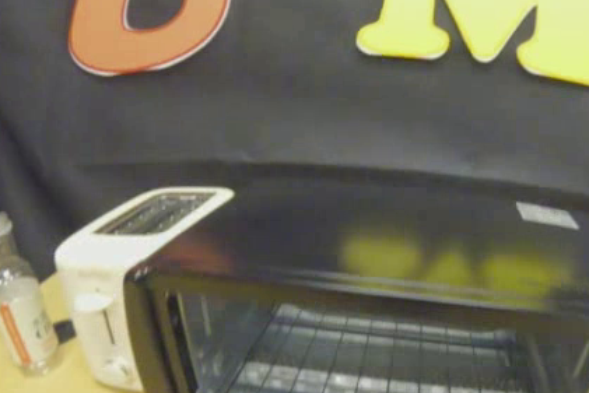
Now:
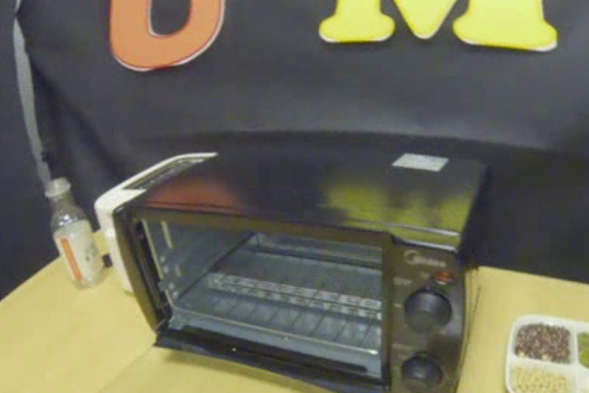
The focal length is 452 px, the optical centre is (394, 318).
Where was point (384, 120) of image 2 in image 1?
[426, 157]
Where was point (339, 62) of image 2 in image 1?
[373, 81]
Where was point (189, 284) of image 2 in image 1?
[228, 386]
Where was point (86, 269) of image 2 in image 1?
[36, 349]
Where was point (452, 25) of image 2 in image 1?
[515, 50]
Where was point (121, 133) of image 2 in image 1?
[66, 157]
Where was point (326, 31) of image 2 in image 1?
[365, 40]
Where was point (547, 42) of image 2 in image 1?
out of view
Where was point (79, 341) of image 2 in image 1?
out of view
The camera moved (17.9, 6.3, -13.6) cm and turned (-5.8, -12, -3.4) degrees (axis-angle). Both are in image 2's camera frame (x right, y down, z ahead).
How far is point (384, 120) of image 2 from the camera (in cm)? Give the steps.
In image 1: (426, 157)
Lens distortion: too large to triangulate
Depth ≈ 62.2 cm
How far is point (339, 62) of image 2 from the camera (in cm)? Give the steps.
In image 1: (373, 81)
Lens distortion: too large to triangulate
Depth ≈ 57.4 cm
